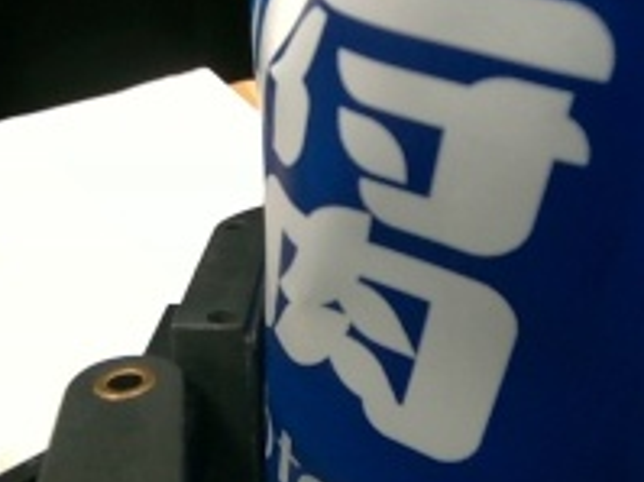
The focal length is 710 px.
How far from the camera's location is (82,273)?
43.6cm

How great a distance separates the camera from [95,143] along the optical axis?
540mm

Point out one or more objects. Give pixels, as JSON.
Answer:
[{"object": "blue pouch", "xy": [632, 211]}]

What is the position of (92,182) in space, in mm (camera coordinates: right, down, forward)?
(-162, -42, 502)

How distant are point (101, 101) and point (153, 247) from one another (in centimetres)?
19.4

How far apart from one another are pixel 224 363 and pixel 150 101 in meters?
0.54

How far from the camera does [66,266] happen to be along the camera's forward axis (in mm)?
438

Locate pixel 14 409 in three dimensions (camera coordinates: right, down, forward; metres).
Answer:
(-0.150, 0.082, 0.353)

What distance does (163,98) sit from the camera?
23.61 inches

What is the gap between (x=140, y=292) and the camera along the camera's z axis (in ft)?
1.40

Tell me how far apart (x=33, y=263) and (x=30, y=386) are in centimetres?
9.9

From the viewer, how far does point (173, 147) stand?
544 millimetres

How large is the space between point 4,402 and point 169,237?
148 mm

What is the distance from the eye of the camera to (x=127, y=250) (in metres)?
0.45

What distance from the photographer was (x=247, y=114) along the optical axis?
0.58 metres
